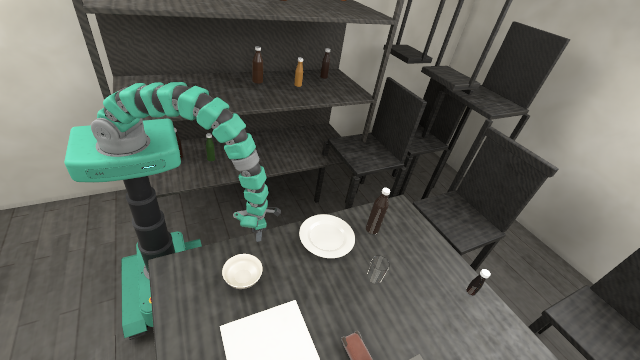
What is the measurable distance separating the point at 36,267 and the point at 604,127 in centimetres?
391.3

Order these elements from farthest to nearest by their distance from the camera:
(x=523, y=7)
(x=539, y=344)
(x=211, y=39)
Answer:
1. (x=523, y=7)
2. (x=211, y=39)
3. (x=539, y=344)

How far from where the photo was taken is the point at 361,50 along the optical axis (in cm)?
268.1

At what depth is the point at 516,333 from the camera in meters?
1.192

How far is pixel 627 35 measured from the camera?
2.008 meters

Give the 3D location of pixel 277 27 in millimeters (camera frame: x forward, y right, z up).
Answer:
(2091, -289, 1036)

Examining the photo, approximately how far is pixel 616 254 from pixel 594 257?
147mm

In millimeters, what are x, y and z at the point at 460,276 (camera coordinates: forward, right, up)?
(1365, 623, -428)

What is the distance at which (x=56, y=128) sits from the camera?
2.037 m

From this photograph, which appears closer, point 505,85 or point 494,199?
point 494,199

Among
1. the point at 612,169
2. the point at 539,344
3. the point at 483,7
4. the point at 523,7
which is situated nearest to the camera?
the point at 539,344

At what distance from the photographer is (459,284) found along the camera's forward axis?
133.2cm

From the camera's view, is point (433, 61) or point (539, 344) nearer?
point (539, 344)

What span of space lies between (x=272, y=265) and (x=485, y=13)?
2967 mm

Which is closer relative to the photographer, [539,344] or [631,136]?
[539,344]

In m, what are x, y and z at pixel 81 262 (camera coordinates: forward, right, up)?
(1.980, -1.533, -0.530)

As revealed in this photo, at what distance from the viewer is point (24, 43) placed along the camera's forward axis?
1.712m

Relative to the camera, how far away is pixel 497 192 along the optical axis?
77.98 inches

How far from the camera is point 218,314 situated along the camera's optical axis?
1091mm

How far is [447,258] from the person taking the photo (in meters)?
1.435

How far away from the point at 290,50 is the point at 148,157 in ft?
4.668

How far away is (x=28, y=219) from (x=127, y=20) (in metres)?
1.595

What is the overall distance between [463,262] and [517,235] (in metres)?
1.716
